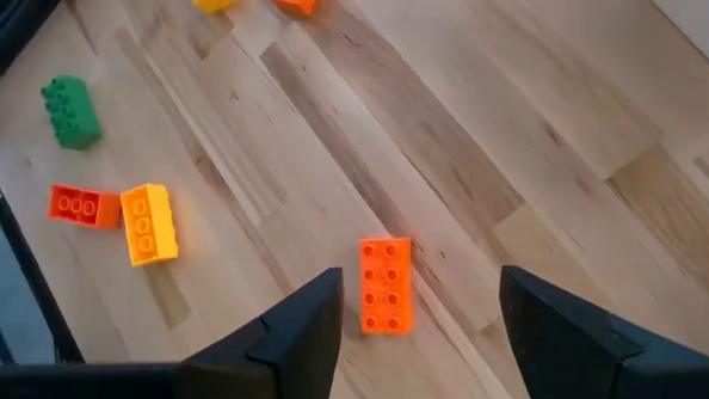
1. If the gripper is at the image centre, which way, left or right, must it move in the image to reach the orange-yellow block at <147, 213>?
left
2. If you cut the photo vertically between the red-orange block at <386, 252> and the green block at <65, 94>, would the green block at <65, 94> be on the left-hand piece?
yes
3. Moving a pointer leftward across the image, is the red-orange block at <386, 252> reached after the green block at <65, 94>?
no
